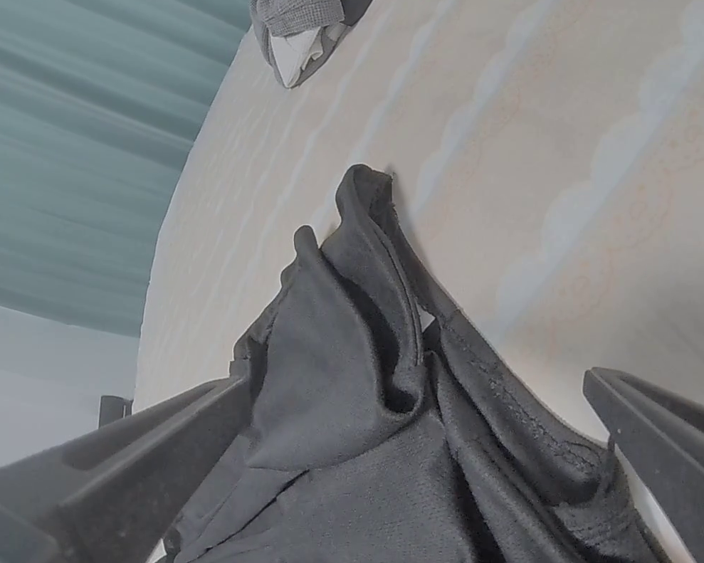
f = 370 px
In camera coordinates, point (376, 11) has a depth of 10.1 inches.
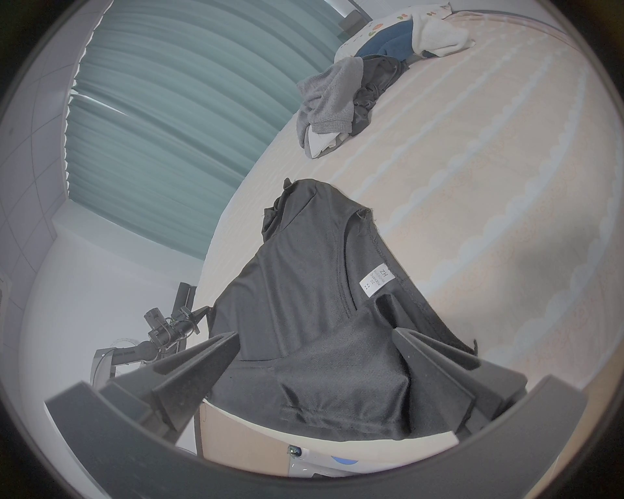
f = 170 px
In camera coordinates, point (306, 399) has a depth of 5.5 inches.
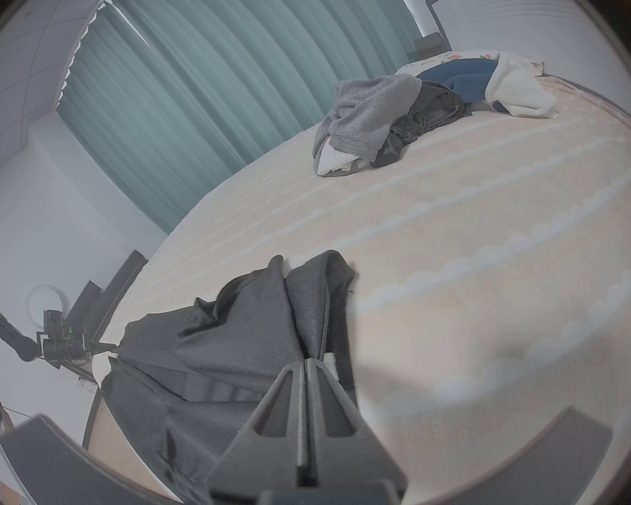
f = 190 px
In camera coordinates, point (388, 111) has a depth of 9.9 inches.
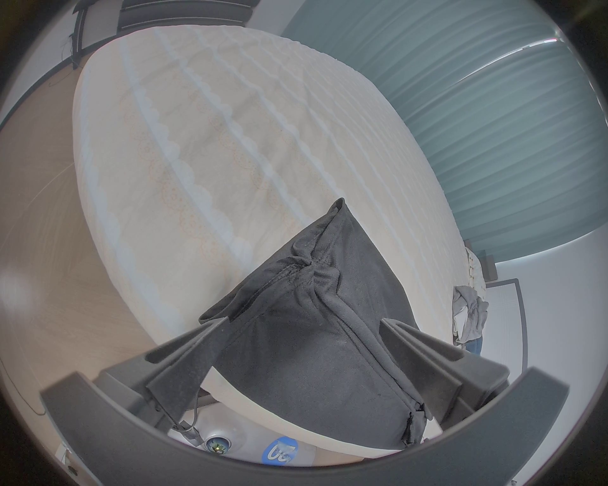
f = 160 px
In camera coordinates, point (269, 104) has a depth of 7.6 inches.
